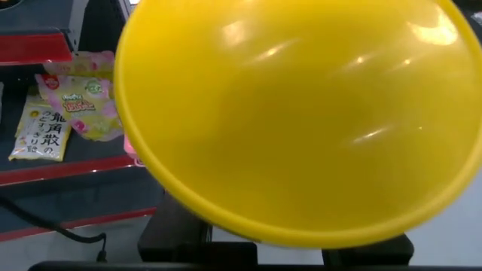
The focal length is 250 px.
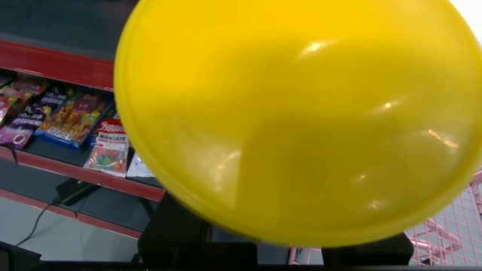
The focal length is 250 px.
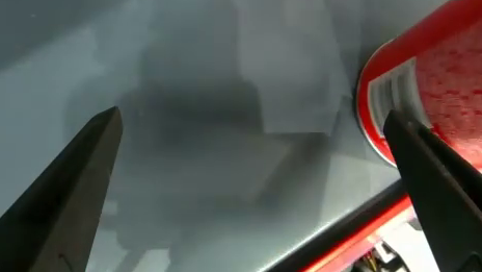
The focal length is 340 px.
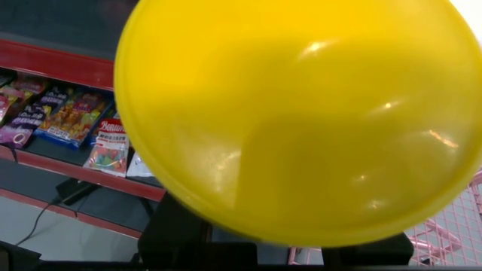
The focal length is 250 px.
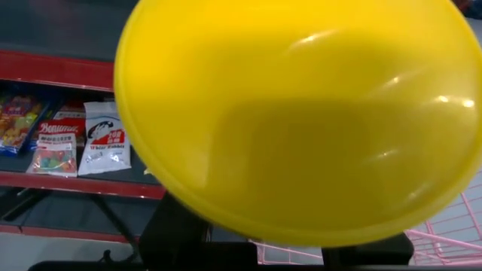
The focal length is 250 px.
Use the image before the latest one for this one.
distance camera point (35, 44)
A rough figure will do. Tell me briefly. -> Its depth is about 13 inches.
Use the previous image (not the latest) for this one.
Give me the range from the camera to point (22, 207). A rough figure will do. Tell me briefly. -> Somewhere near 43 inches.
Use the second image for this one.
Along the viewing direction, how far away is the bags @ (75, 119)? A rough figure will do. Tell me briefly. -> It's 30 inches away.
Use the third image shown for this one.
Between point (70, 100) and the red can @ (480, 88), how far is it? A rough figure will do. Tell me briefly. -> It comes to 6 inches.
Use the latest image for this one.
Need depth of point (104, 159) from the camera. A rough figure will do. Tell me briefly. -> That's 27 inches.
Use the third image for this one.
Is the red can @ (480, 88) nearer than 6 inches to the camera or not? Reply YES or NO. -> YES
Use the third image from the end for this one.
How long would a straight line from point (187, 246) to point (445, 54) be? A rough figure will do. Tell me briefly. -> Around 5 inches.
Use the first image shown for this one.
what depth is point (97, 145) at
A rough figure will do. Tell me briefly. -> Approximately 28 inches.
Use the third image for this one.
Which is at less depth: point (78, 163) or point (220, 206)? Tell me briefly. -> It looks like point (78, 163) is nearer.
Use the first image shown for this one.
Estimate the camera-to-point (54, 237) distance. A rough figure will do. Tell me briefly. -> 40 inches.
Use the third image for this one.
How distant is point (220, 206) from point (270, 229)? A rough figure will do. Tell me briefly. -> 1 inch
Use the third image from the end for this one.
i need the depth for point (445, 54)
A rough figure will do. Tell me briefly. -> Its depth is about 4 inches.
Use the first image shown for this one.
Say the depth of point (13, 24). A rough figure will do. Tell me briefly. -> Maybe 14 inches.
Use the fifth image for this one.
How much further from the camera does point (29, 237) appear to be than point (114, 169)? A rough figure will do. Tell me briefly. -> It's 13 inches deeper.
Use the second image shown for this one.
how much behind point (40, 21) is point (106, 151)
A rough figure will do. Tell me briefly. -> My estimate is 13 inches.
